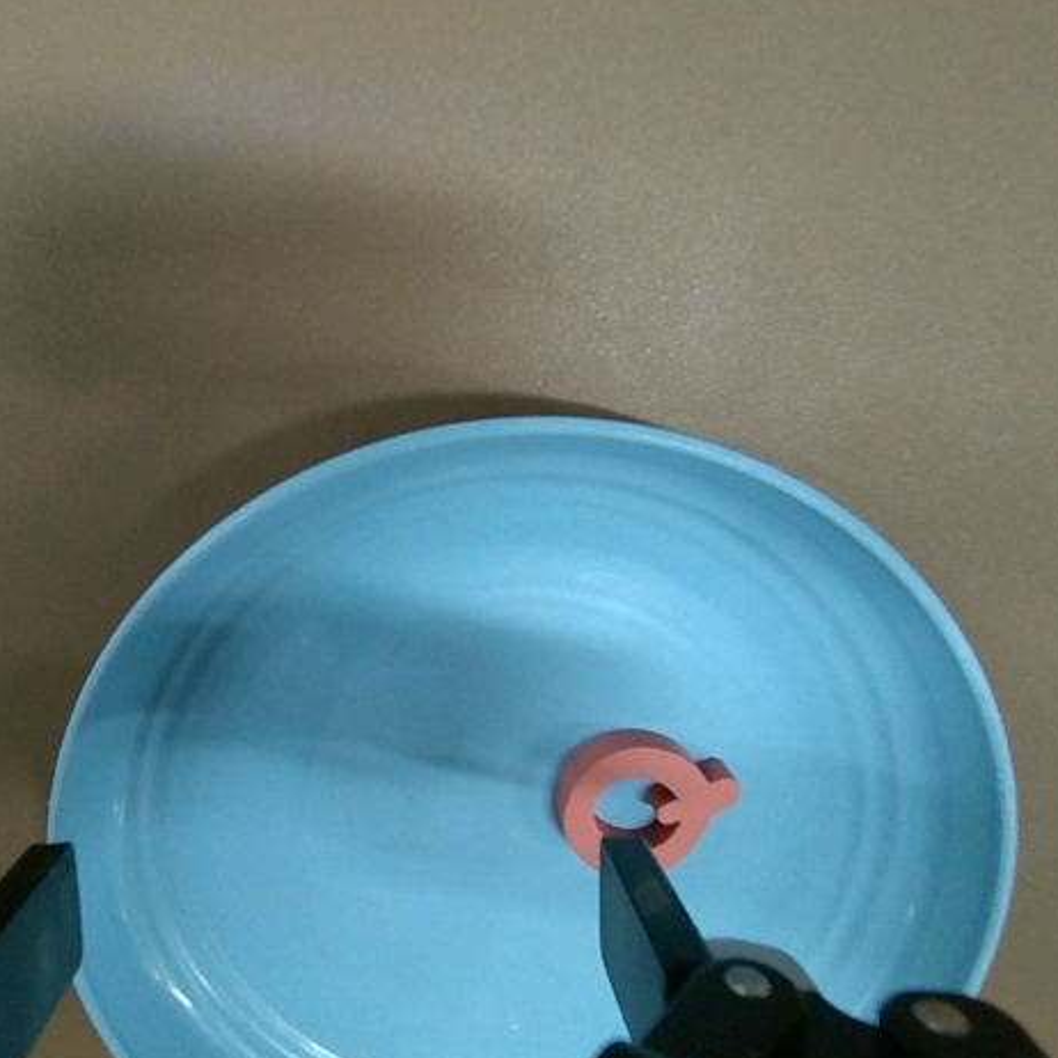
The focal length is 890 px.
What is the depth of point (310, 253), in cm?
17.4
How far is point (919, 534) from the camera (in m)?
0.187
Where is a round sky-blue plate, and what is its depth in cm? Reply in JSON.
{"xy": [349, 662], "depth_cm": 19.0}
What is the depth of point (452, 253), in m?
0.173
